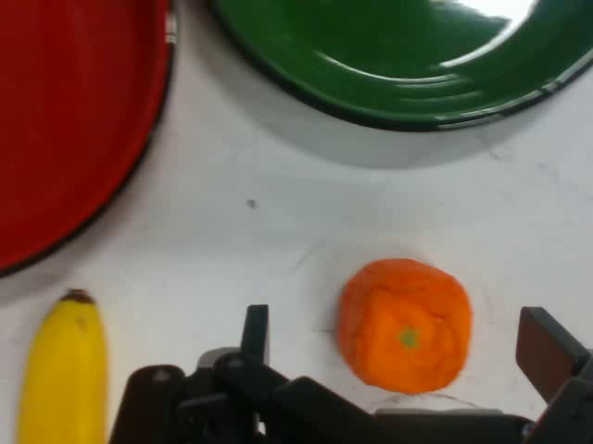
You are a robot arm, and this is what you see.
### How far should the jaws open to grab the orange fruit at 405,325? Round it. Use a full sentence.
The physical width of the orange fruit at 405,325 comes out to 6 cm.

### What is the true 3D distance from the green plate at 408,64 to the yellow banana at 63,369? Round it. Use a full sentence.
The green plate at 408,64 and the yellow banana at 63,369 are 22 cm apart.

### Of the green plate at 408,64 and the orange fruit at 405,325, which sits deeper in the scene? Use a full sentence.
For the green plate at 408,64 versus the orange fruit at 405,325, the deeper object is the green plate.

